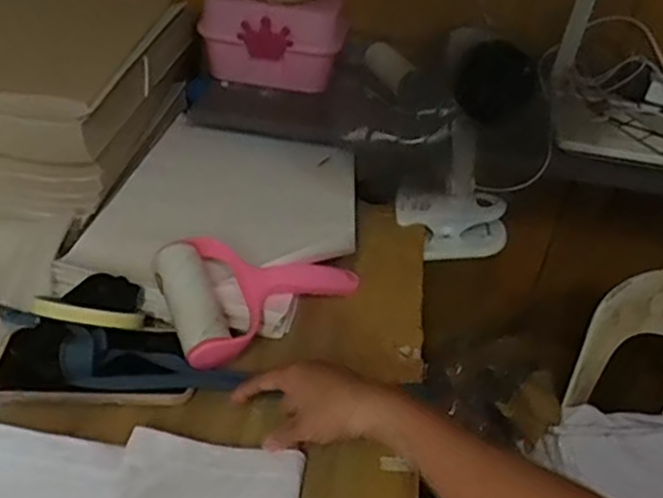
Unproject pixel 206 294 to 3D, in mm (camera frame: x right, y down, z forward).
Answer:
(-106, 39, 574)

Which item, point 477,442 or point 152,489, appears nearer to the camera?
point 477,442

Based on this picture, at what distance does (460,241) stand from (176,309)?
1.197ft

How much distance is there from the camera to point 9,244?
666mm

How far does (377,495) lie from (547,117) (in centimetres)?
50.0

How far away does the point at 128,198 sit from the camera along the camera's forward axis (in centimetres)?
71.4

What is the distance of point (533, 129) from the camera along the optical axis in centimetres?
76.4

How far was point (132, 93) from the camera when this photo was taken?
72.8 cm

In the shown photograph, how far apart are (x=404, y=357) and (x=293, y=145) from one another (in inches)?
12.99

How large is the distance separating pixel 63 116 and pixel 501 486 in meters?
0.492

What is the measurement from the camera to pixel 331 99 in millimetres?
851

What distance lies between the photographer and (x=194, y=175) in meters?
0.747

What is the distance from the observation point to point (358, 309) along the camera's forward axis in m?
0.644

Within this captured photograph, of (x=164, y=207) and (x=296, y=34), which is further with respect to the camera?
(x=296, y=34)

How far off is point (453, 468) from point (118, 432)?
26.3cm

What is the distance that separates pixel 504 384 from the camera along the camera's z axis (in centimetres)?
82.3

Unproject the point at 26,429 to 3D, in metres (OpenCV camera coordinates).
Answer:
(-0.227, 0.135, 0.507)

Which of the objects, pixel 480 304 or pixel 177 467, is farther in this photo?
pixel 480 304

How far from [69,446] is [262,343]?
179 mm

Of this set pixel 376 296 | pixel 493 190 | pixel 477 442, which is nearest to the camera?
pixel 477 442

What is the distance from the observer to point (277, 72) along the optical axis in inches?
33.26

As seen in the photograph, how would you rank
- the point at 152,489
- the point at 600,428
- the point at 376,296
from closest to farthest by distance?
1. the point at 152,489
2. the point at 376,296
3. the point at 600,428

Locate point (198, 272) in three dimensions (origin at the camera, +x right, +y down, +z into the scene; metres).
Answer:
(-0.115, 0.021, 0.587)
